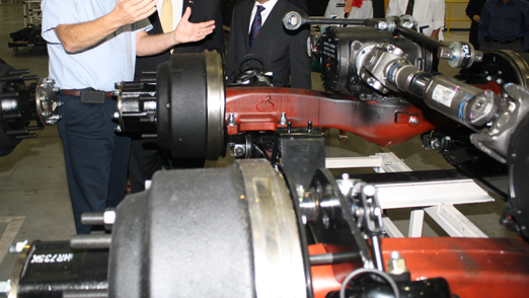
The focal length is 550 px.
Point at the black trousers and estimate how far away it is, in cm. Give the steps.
Location: (92, 156)
Opposite edges: (87, 103), (89, 231)
Apparent size = √((89 - 87)² + (231 - 103)²) = 128 px
Real size ≈ 51.0 cm
Distance = focal length × real size / apparent size = 550 × 51.0 / 128 = 219.1 cm
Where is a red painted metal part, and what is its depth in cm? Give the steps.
Location: (328, 114)
Opposite edges: (225, 103), (456, 124)
Apparent size = √((456 - 225)² + (124 - 103)²) = 232 px
Real size ≈ 80.4 cm
Distance = focal length × real size / apparent size = 550 × 80.4 / 232 = 190.6 cm
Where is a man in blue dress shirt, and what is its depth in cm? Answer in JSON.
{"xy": [99, 62], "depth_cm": 214.8}
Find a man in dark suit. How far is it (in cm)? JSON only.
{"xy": [165, 22], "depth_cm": 271.2}
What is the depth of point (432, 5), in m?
4.84
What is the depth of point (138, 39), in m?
2.43
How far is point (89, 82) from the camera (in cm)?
213.9
